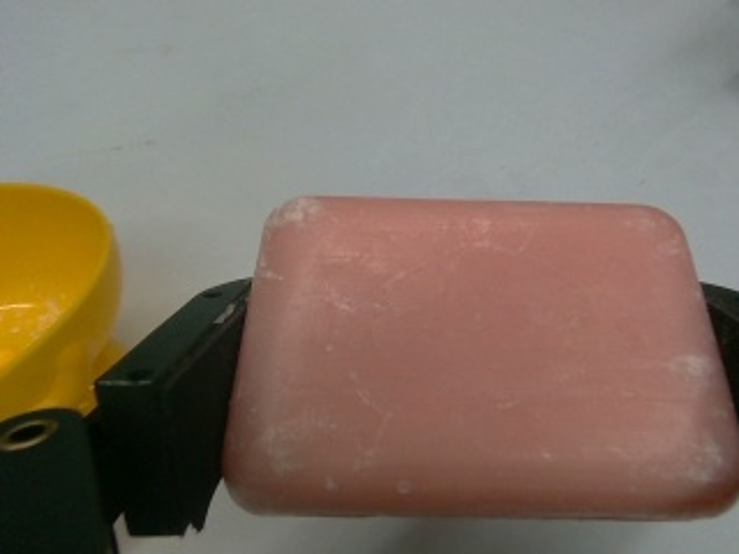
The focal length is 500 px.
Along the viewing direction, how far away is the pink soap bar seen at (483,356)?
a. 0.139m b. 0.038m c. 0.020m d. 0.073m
d. 0.073m
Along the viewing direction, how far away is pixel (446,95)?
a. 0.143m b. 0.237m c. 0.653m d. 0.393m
b. 0.237m
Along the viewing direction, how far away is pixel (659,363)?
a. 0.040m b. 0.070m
b. 0.070m
